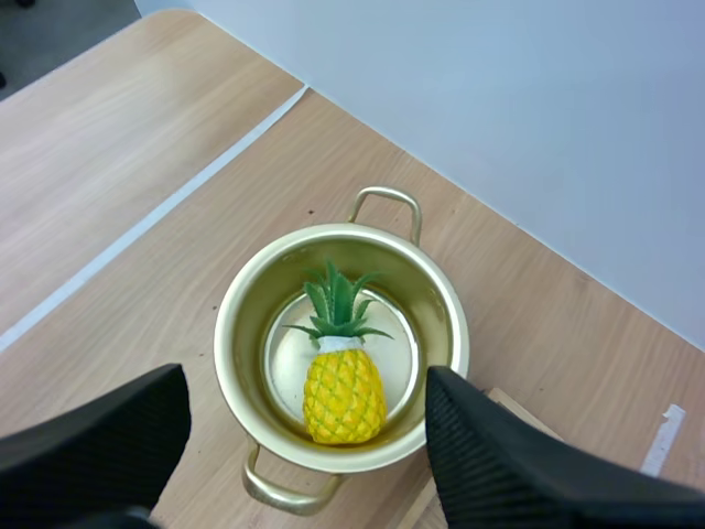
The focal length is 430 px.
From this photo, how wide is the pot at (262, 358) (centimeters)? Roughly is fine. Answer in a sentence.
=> I'd put it at 16 centimetres.
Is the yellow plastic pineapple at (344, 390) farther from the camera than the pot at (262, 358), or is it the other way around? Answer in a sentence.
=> The pot is the more distant one.
